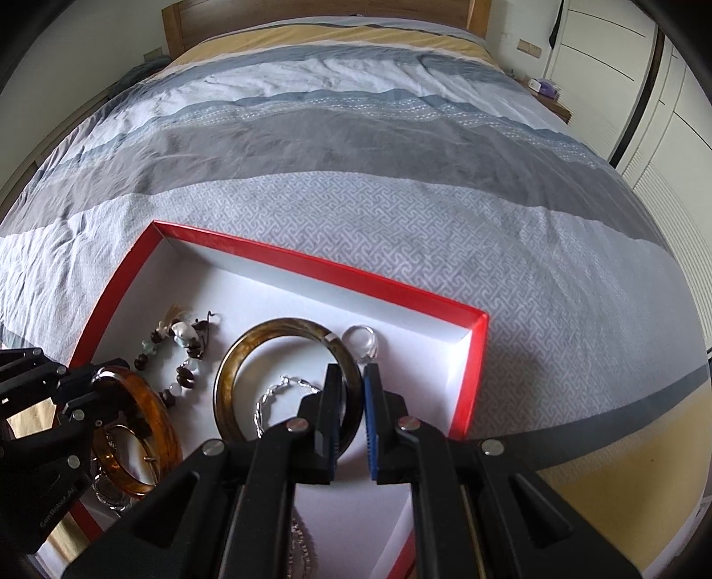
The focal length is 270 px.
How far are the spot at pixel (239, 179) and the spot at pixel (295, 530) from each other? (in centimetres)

About 24.7 cm.

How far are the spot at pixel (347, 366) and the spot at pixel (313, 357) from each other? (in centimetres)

About 2.6 cm.

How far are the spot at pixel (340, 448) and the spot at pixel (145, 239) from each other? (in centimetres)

About 17.1 cm.

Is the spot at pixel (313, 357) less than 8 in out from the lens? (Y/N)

Y.

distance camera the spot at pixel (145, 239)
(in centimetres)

About 13.9 cm.

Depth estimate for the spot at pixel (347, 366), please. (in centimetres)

About 11.6 cm.

